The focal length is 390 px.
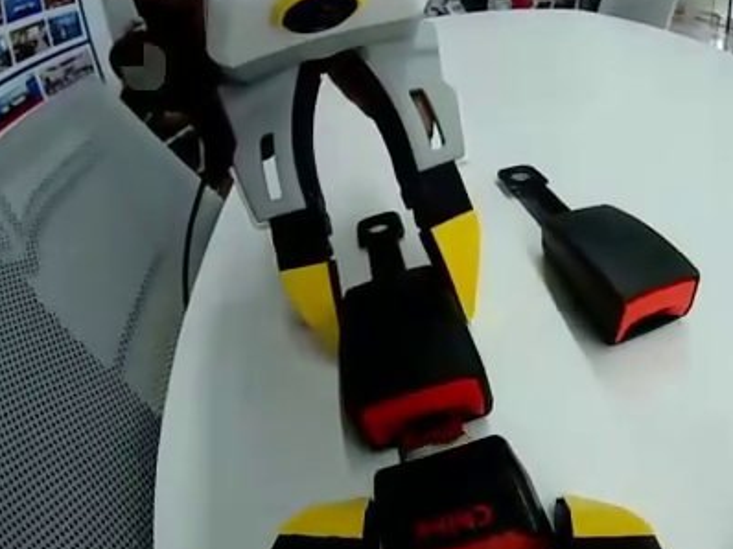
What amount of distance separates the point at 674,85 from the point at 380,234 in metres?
0.52

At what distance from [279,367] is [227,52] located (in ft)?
0.47

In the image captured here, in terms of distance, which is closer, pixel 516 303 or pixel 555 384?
pixel 555 384

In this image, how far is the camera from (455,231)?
6.41 inches

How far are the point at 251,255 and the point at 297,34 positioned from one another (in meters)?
0.18

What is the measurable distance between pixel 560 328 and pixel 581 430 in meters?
0.05

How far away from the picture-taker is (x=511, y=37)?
2.369ft

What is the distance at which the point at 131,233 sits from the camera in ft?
0.96

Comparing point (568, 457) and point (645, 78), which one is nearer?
point (568, 457)

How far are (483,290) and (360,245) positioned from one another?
0.09m

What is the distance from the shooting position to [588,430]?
120 mm

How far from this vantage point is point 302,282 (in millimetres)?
168

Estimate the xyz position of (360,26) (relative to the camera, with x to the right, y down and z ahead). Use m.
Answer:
(-0.007, -0.082, 0.111)

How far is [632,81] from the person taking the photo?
404 mm

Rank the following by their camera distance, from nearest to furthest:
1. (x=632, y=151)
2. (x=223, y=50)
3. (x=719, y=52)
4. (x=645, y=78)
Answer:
(x=223, y=50), (x=632, y=151), (x=645, y=78), (x=719, y=52)

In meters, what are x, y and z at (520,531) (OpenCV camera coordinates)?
(0.038, 0.068, 0.080)

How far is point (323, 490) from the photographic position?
134mm

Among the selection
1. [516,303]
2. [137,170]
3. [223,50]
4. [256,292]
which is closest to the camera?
[223,50]

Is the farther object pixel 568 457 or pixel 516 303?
pixel 516 303

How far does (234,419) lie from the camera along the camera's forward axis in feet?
0.56

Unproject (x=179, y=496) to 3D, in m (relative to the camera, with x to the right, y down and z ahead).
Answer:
(-0.095, 0.097, 0.147)

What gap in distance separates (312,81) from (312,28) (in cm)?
4.5

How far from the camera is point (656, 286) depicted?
0.409 feet
